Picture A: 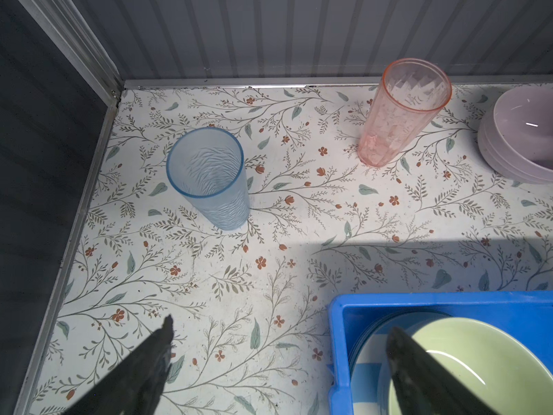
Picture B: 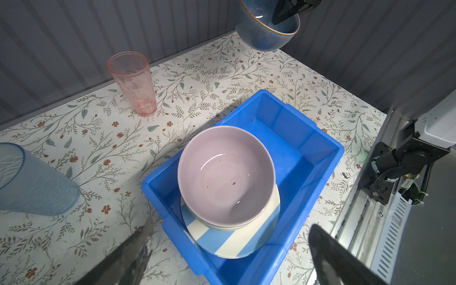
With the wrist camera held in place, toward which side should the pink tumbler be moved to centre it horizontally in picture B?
right
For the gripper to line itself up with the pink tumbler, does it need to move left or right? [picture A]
right
